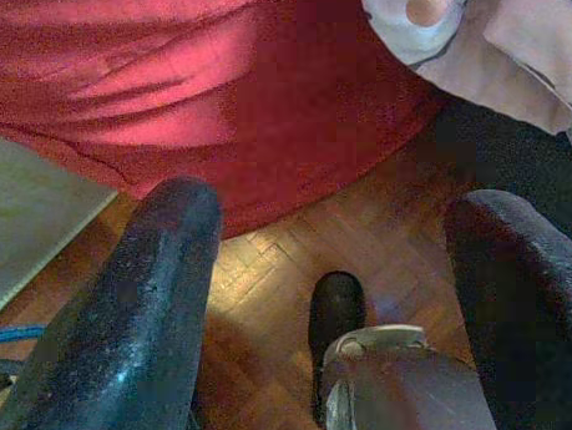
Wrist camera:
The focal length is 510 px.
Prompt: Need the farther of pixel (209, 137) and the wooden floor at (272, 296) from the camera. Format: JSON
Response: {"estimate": "wooden floor at (272, 296)"}

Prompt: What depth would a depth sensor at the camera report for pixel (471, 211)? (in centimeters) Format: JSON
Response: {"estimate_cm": 9.5}

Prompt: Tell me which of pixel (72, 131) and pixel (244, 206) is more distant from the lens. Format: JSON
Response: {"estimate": "pixel (244, 206)"}

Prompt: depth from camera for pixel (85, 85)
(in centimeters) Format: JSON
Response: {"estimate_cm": 23.5}

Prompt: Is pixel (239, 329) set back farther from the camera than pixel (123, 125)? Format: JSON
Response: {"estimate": true}

